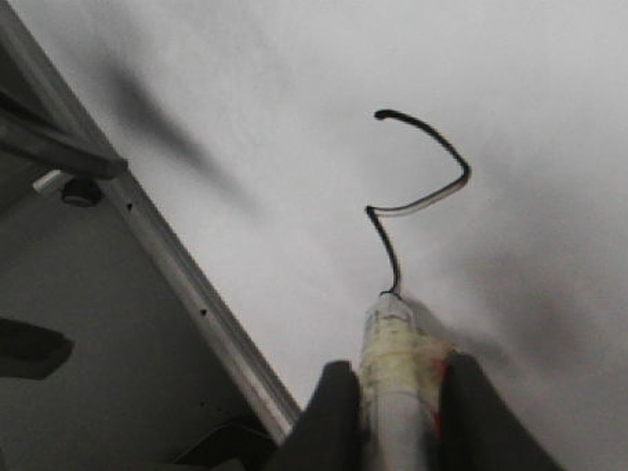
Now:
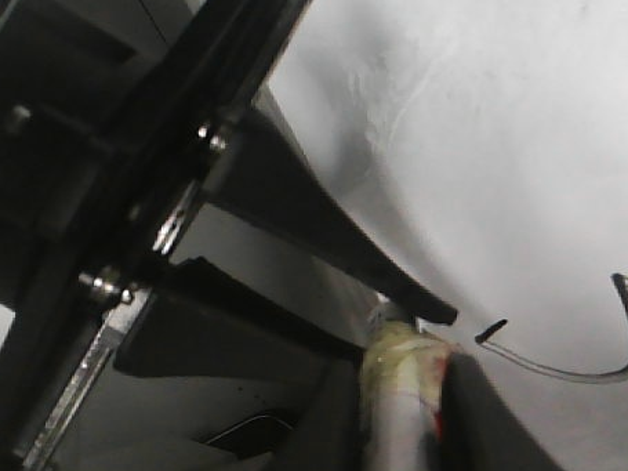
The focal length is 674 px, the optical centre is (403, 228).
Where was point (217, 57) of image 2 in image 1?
moved
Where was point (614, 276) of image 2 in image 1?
[367, 209]
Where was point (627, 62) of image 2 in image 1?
[332, 17]
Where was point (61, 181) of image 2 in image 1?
moved
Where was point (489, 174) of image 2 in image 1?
[260, 141]
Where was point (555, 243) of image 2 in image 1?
[321, 191]
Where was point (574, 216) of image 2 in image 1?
[329, 163]
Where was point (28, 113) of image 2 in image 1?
moved
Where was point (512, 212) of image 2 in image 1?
[285, 171]
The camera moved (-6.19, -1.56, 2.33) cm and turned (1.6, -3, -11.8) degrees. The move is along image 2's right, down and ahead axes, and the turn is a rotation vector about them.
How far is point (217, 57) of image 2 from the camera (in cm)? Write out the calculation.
In image 1: it moved, so can't triangulate
Depth by eye: about 15.8 cm
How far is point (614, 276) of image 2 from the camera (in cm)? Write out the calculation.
In image 1: (367, 209)
Lens distortion: small
With the camera's turn undone = (367, 209) rotated by (-1.6, 3, 11.8) degrees = (405, 224)
Parallax in x = 405 - 614 = -209 px
Pixels from centre = 405 - 403 = 2 px
Depth = (focal length * move right - pixels from centre * move ahead) / parallax = (674 * (-6.19) - 2 * 2.33) / (-209) = (-4172.06 - 4.66) / (-209) = -4176.72 / (-209) = 20.0 cm
